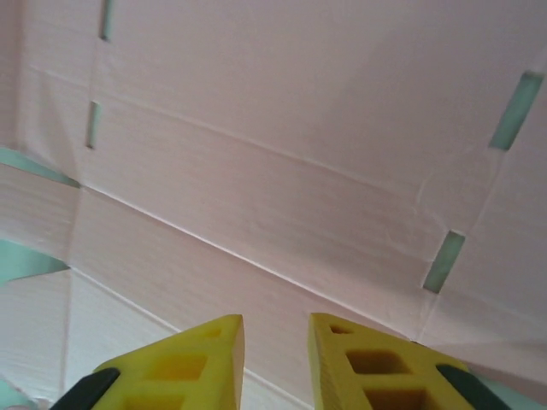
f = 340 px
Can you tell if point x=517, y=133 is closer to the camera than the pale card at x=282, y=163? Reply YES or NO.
YES.

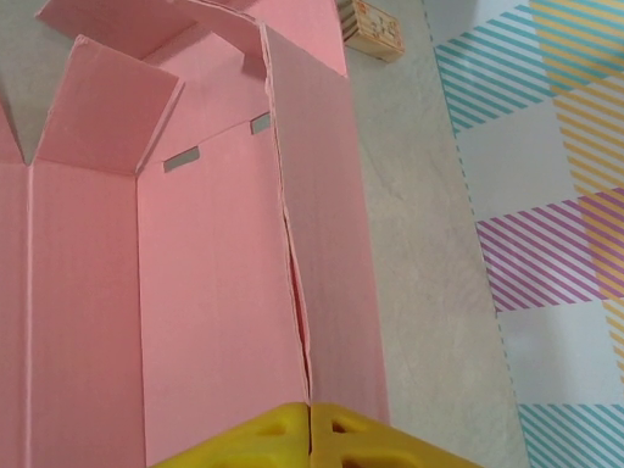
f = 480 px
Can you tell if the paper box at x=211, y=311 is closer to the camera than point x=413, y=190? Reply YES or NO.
YES.

